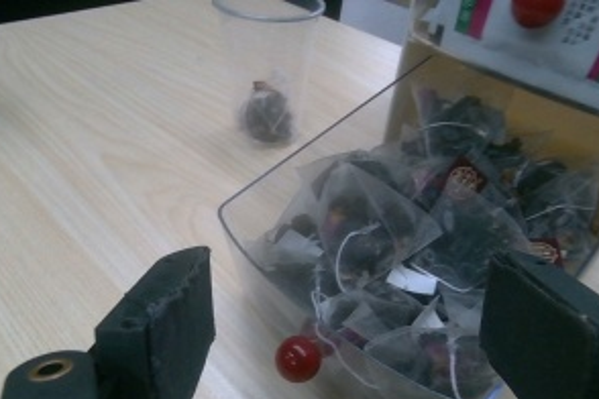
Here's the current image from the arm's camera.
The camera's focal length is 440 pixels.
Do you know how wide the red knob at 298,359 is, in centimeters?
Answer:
1.7
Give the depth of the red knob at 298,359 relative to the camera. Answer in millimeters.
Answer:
163
